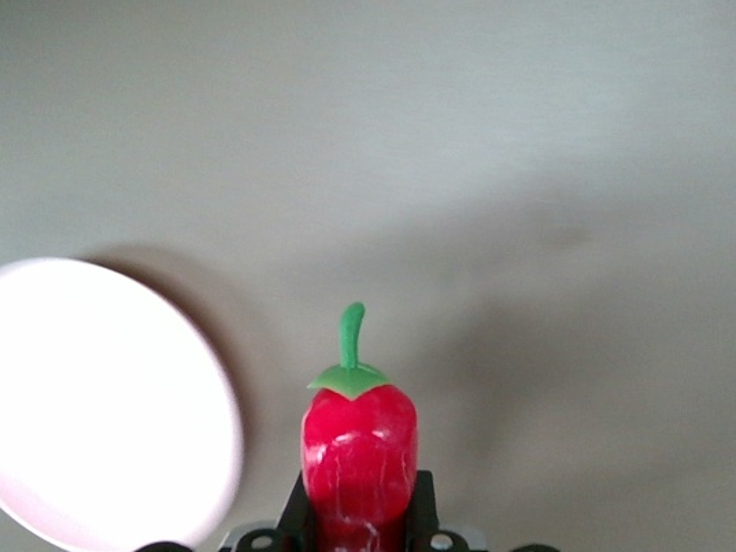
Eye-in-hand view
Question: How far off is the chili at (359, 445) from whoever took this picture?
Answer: About 0.129 meters

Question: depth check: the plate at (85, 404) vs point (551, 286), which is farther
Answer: The plate at (85, 404)

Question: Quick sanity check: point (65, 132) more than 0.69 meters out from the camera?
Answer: No

